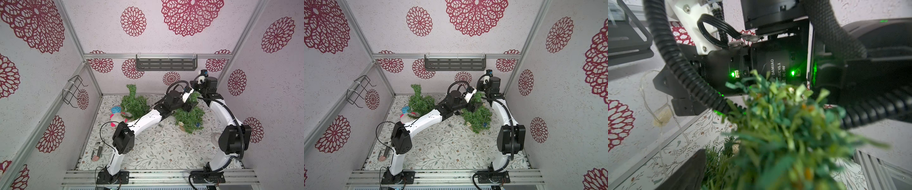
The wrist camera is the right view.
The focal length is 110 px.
Depth of the black motor housing at (779, 65) from the viewer? A rough figure will do. Tell me briefly.
The black motor housing at (779, 65) sits about 0.09m away.
Please report the distance between the lens and the spot at pixel (859, 149). A rough figure will do. Tell me briefly.
Somewhere near 0.46m.
Need depth of the spot at pixel (647, 134) from the camera. A rough figure will do. Tell me briefly.
Close to 0.38m.
